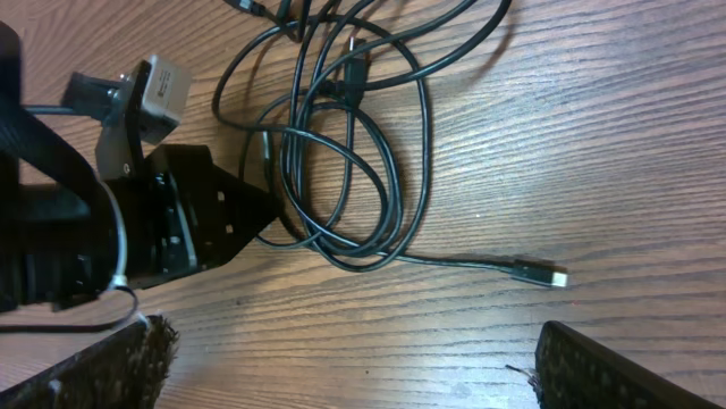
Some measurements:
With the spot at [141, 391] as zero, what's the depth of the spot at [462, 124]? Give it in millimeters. ~151 mm.
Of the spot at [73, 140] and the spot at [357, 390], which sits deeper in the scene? The spot at [73, 140].
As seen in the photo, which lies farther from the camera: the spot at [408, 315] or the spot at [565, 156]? The spot at [408, 315].
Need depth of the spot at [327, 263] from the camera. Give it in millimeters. ~279 mm.
